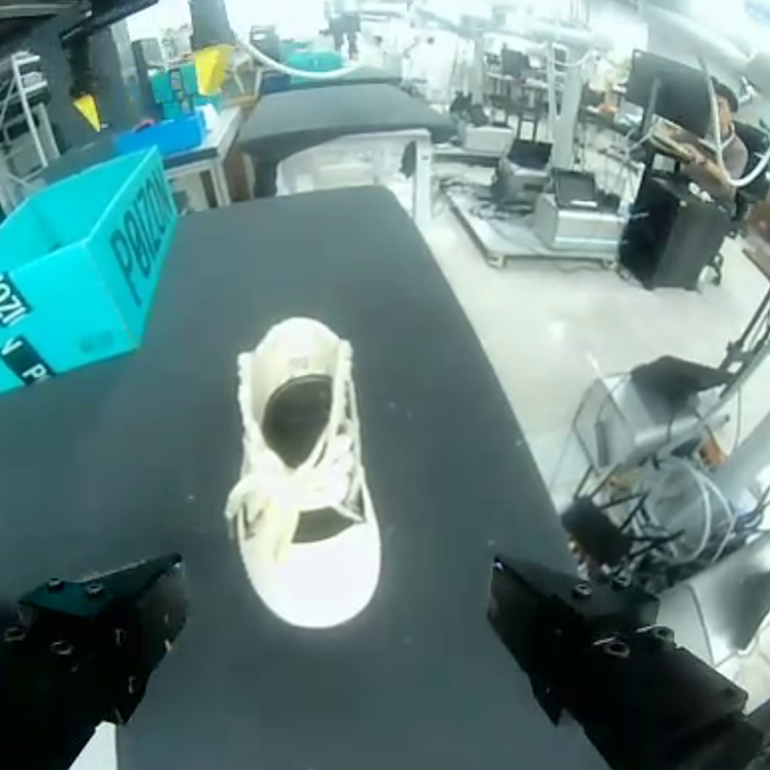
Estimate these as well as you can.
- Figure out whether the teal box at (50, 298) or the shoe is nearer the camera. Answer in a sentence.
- Between the teal box at (50, 298) and the shoe, the nearer to the camera turns out to be the shoe.
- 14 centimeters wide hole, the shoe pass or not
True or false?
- True.
